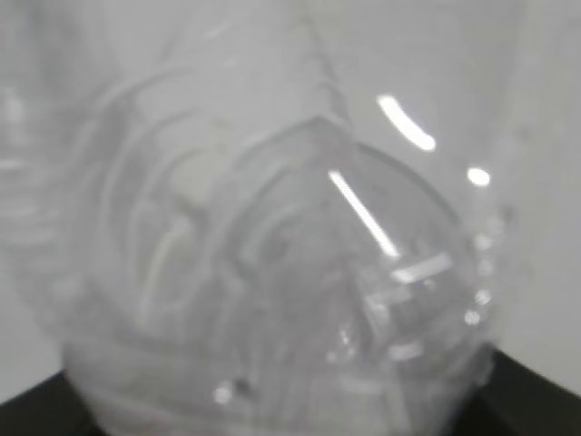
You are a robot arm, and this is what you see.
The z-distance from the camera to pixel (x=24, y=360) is 24.9 centimetres.
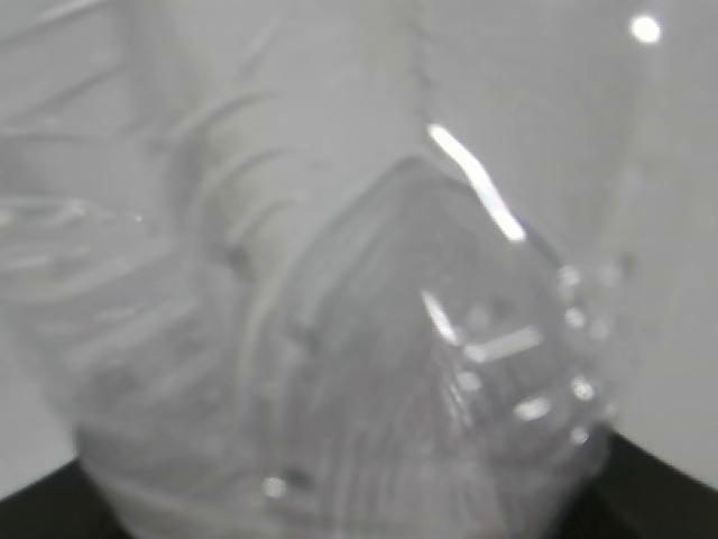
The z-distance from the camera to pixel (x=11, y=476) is 26.1 centimetres.
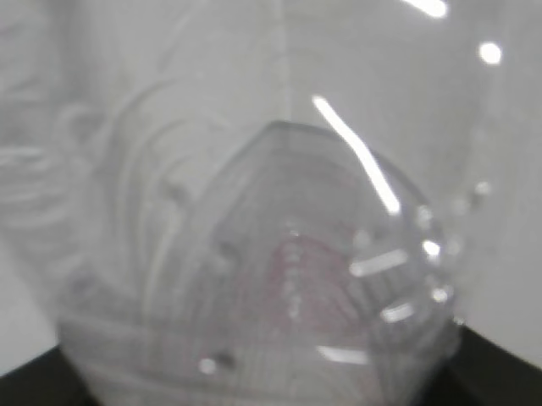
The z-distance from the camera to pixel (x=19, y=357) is 31.2 centimetres.
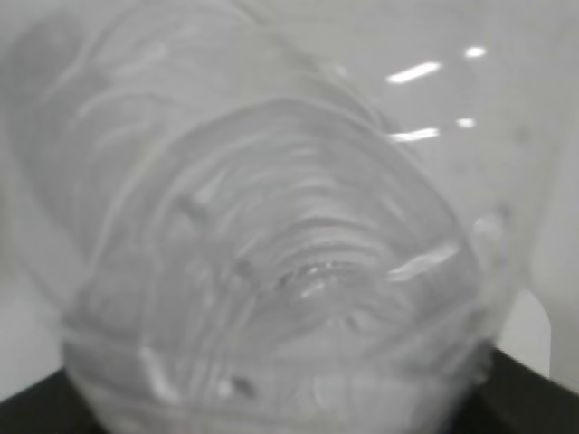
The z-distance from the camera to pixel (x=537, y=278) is 48.7 centimetres.
